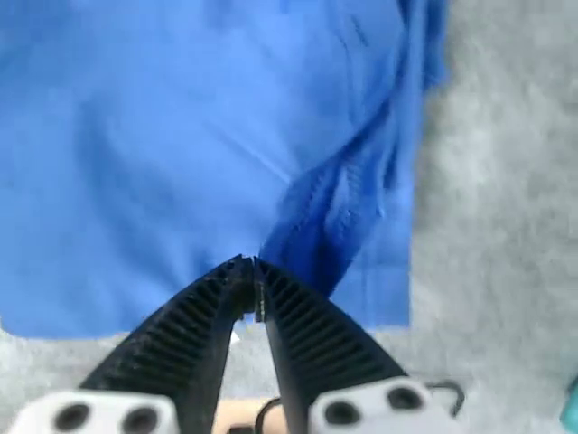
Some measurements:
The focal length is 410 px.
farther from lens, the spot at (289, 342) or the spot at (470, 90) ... The spot at (470, 90).
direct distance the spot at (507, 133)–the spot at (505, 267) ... 0.07 m.
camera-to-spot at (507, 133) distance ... 0.15 m.
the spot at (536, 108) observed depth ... 0.15 m.
